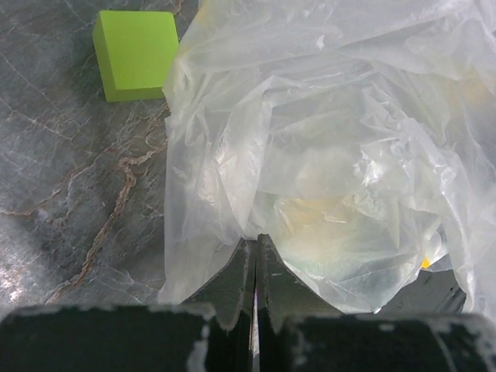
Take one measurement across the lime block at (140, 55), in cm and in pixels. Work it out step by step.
Real span ≈ 2.7 cm
Edges: (96, 55), (173, 55)
Span in pixels = 173 − 96 = 77 px
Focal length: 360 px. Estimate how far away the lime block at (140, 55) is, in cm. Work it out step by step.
Distance from the camera = focal length × real span / span in pixels = 360 × 2.7 / 77 = 12.6 cm
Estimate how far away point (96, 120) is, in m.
0.134
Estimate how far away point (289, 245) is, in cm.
16.6
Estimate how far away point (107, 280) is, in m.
0.140
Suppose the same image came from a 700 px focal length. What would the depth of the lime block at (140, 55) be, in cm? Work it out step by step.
Distance from the camera = focal length × real span / span in pixels = 700 × 2.7 / 77 = 24.5 cm
